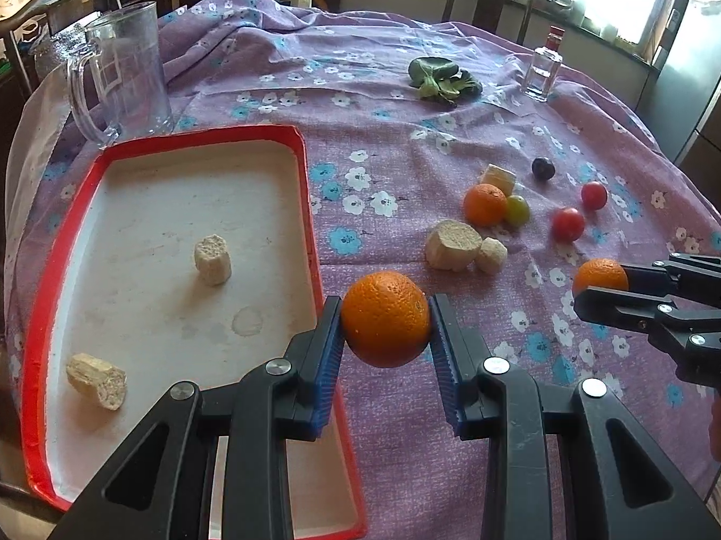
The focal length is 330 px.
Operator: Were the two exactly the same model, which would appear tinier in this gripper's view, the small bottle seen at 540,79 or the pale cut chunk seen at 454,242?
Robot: the small bottle
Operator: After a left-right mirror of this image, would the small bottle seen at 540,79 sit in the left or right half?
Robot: left
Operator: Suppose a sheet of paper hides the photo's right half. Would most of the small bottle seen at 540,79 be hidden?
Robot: yes
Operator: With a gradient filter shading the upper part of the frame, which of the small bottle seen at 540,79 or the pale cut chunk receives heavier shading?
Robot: the small bottle
